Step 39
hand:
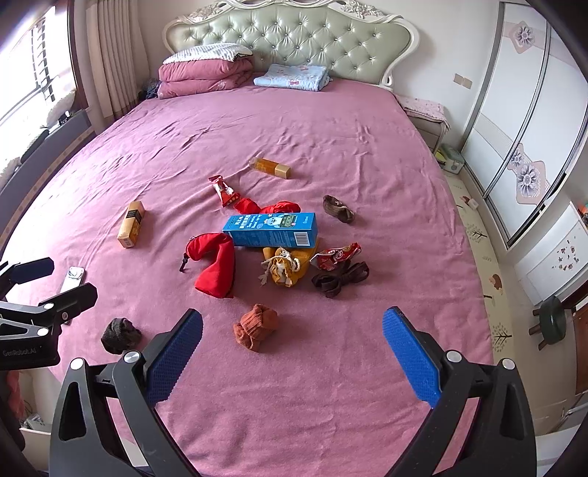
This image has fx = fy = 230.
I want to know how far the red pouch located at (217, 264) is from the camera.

13.9 in

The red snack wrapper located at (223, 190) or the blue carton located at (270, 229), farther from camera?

the red snack wrapper

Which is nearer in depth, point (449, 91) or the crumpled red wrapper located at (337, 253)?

the crumpled red wrapper located at (337, 253)

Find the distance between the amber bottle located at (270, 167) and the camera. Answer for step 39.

23.3 in

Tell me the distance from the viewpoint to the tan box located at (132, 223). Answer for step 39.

17.2 in

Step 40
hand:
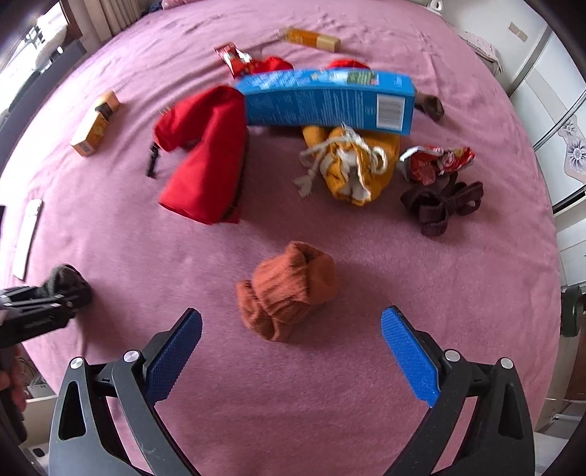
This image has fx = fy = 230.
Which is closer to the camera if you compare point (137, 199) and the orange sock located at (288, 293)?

the orange sock located at (288, 293)

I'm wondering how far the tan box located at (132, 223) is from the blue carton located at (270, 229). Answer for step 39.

13.7 in

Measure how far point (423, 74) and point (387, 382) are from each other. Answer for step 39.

85.5 in

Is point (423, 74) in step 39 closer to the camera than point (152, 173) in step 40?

no

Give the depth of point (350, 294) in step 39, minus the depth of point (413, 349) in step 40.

12.7 in

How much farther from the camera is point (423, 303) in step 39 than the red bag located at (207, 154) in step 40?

9.9 in

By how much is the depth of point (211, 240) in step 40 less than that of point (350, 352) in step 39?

5.8 in

